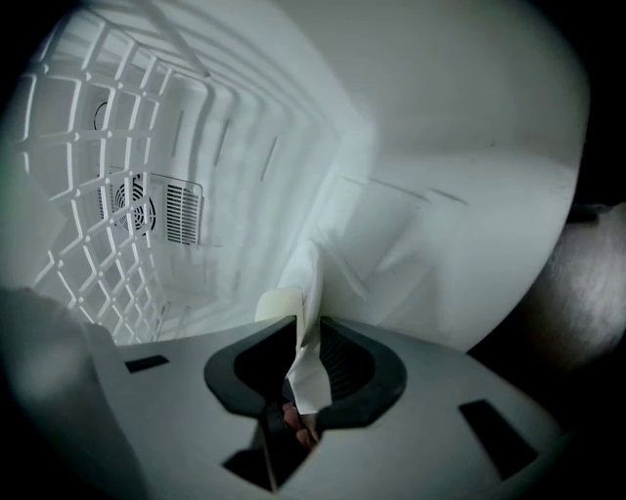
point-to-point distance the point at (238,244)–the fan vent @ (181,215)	9.1 cm.
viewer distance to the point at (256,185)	16.8 cm.
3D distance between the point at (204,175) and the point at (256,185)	6.5 cm.
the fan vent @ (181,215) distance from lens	15.9 cm.
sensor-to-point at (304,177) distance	17.7 cm.
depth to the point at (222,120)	11.5 cm.
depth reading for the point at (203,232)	18.2 cm.
